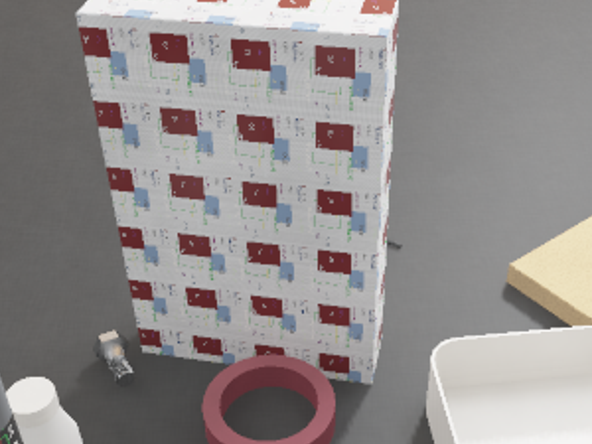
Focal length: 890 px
Operator: Which lies at a shorter distance from the camera: the bolt at (115,356) or pixel (529,170)?
[a] pixel (529,170) [b] the bolt at (115,356)
Robot: [b]
Operator: Which one is less deep in the scene, pixel (364,160) or pixel (419,279)?
[a] pixel (364,160) [b] pixel (419,279)
Robot: [a]
Operator: What distance separates the box at (247,166) from the camera?
[a] 33 centimetres [b] 61 centimetres [c] 114 centimetres
Robot: [b]
Operator: is pixel (480,160) more distant from the lens than pixel (296,200)
[a] No [b] Yes
Robot: [b]
Operator: Tell me how far into the scene pixel (180,249) sits, measured from the camera.
[a] 67 centimetres [b] 298 centimetres [c] 142 centimetres [d] 32 centimetres
Robot: [a]
